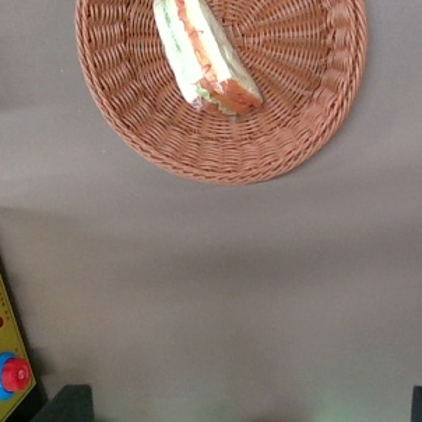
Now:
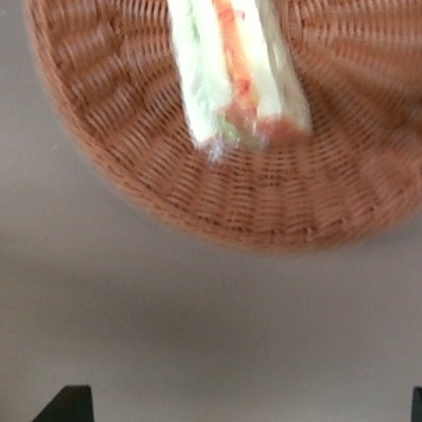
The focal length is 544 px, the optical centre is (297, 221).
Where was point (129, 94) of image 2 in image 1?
[146, 103]
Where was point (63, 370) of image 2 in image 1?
[130, 318]
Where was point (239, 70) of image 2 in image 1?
[204, 59]
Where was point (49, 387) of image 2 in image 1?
[123, 333]
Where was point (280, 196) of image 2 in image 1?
[252, 148]
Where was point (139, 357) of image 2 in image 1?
[182, 293]
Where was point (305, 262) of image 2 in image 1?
[280, 194]
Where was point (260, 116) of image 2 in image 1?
[219, 80]
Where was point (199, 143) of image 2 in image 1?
[189, 102]
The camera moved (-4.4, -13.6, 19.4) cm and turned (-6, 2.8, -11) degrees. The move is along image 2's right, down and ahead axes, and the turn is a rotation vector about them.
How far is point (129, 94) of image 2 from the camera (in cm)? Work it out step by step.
Match in image 1: (146, 103)
Lens distortion: small
Without the rotation = (146, 103) rotated by (6, -2.8, 11) degrees = (144, 9)
Parallax in y = 9 - 94 = -85 px
Pixels from centre = 9 - 221 = -212 px
Depth = (focal length · move down - pixels from centre · move ahead) / parallax = (544 · (-13.6) - (-212) · 19.4) / (-85) = (-7398.4 - (-4112.8)) / (-85) = -3285.6 / (-85) = 38.7 cm
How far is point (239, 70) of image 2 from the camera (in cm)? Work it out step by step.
Match in image 1: (204, 59)
Lens distortion: small
Without the rotation = (204, 59) rotated by (6, -2.8, 11) degrees = (212, -25)
Parallax in y = -25 - 70 = -95 px
Pixels from centre = -25 - 221 = -246 px
Depth = (focal length · move down - pixels from centre · move ahead) / parallax = (544 · (-13.6) - (-246) · 19.4) / (-95) = (-7398.4 - (-4772.4)) / (-95) = -2626 / (-95) = 27.6 cm
